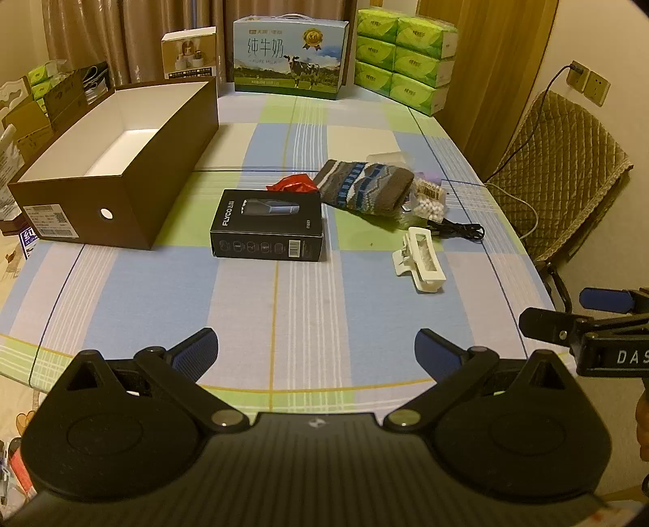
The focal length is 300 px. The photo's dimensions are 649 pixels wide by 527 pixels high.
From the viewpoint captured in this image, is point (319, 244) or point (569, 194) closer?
point (319, 244)

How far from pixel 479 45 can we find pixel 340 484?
3.408ft

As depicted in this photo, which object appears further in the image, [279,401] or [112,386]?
[279,401]

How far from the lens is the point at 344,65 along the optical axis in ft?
2.228

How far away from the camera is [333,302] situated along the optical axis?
0.324m

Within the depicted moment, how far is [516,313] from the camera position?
0.329 metres

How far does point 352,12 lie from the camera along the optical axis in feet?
3.816

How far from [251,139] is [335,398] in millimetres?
473

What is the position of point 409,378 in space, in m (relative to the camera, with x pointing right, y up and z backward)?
(0.092, -0.121, -0.272)

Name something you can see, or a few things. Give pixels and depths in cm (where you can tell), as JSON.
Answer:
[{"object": "patterned knit sock", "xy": [365, 188], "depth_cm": 40.0}, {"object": "empty brown shoebox", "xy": [134, 194], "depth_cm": 29.0}, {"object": "black shaver box", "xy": [267, 223], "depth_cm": 33.2}, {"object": "black cable", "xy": [460, 231]}, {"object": "quilted chair", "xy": [564, 174], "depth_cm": 63.6}, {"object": "milk carton box", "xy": [290, 56], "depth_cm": 61.0}]

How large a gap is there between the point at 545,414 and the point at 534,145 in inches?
40.57

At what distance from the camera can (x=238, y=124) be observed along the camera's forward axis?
57.4 centimetres

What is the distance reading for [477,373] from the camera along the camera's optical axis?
2.92 inches

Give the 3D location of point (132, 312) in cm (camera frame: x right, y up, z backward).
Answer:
(-20.5, -6.2, -28.6)

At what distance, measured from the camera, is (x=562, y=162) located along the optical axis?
2.089ft

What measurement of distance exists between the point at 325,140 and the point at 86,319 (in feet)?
1.632

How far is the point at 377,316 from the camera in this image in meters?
0.316

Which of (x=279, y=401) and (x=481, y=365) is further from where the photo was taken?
(x=279, y=401)
